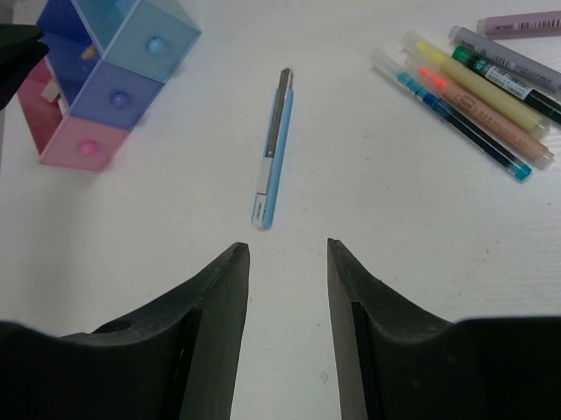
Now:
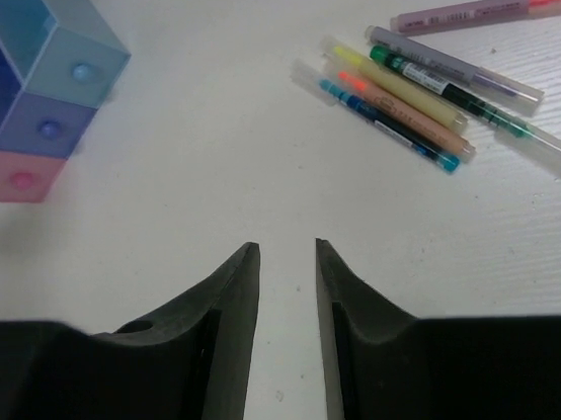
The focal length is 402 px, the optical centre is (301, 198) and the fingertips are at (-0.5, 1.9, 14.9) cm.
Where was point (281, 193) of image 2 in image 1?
[346, 182]
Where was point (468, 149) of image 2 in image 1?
[547, 155]
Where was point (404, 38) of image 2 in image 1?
[490, 41]
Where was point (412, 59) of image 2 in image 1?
[497, 62]
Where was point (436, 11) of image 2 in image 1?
[528, 17]
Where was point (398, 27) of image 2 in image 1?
[485, 30]
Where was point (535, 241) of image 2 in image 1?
out of view
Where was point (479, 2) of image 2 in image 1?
out of view
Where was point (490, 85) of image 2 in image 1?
out of view
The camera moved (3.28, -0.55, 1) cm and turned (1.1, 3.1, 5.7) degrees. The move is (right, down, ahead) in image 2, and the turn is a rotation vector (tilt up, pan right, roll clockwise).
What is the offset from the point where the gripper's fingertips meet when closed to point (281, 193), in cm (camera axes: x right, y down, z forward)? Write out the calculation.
Match in image 1: (346, 182)
Lens distortion: small
Without the rotation = (346, 182) rotated by (-1.1, -3.1, -5.7) degrees = (323, 186)
Shift in x = 323 - 281 = 42 px
Pixels from centre = 323 - 301 = 22 px
Depth = (focal length * move right - pixels from centre * move ahead) / shift = (402 * 3.28 - 22 * 1) / 42 = (1318.56 - 22) / 42 = 1296.56 / 42 = 30.9 cm
Right of the camera = (x - centre x) * depth / focal length = (281 - 301) * 30.9 / 402 = -1.5 cm
Down from the camera = (y - centre y) * depth / focal length = (193 - 198) * 30.9 / 402 = -0.4 cm
From the fingertips = (right, down, depth) - fingertips = (-1.5, -0.4, 30.9) - (-0.5, 1.9, 14.9) = (-1.0, -2.3, 16.0) cm
Between the fingers? no
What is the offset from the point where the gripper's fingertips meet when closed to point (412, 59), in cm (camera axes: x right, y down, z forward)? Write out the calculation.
Match in image 1: (497, 62)
Lens distortion: small
Without the rotation = (497, 62) rotated by (-1.1, -3.1, -5.7) degrees = (456, 56)
Shift in x = 456 - 412 = 44 px
Pixels from centre = 456 - 301 = 155 px
Depth = (focal length * move right - pixels from centre * move ahead) / shift = (402 * 3.28 - 155 * 1) / 44 = (1318.56 - 155) / 44 = 1163.56 / 44 = 26.4 cm
Right of the camera = (x - centre x) * depth / focal length = (412 - 301) * 26.4 / 402 = 7.3 cm
Down from the camera = (y - centre y) * depth / focal length = (59 - 198) * 26.4 / 402 = -9.1 cm
From the fingertips = (right, down, depth) - fingertips = (7.3, -9.1, 26.4) - (-0.5, 1.9, 14.9) = (7.8, -11.0, 11.5) cm
Between the fingers? no
